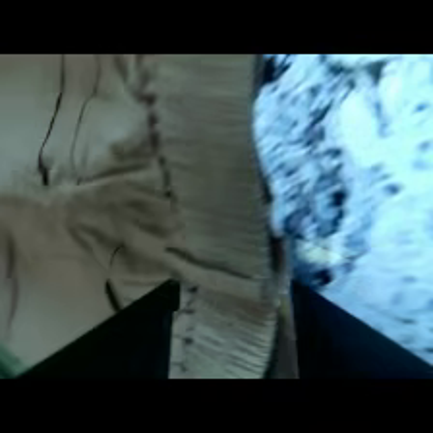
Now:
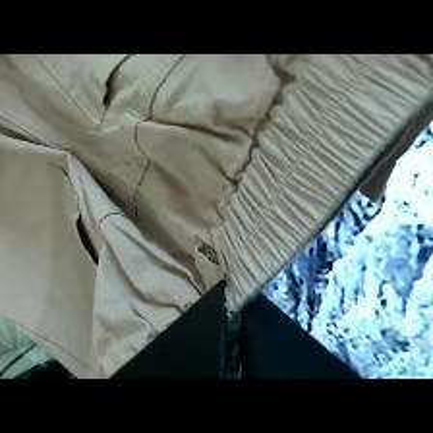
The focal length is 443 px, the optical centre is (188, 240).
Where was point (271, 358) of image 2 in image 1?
on the gripper
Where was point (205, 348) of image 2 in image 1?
on the gripper
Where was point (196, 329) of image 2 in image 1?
on the gripper
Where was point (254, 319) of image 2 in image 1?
on the gripper
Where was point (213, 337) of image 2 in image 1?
on the gripper
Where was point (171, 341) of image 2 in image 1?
on the gripper
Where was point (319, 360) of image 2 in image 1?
on the gripper
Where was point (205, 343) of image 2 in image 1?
on the gripper
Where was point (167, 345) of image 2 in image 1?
on the gripper
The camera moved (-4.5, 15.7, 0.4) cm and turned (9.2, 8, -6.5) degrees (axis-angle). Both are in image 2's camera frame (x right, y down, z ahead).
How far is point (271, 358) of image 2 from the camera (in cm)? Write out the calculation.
In image 1: it moves with the camera, so can't triangulate
Estimated depth ≈ 10.5 cm
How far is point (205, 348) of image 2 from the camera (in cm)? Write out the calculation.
In image 1: it moves with the camera, so can't triangulate
Estimated depth ≈ 11.0 cm
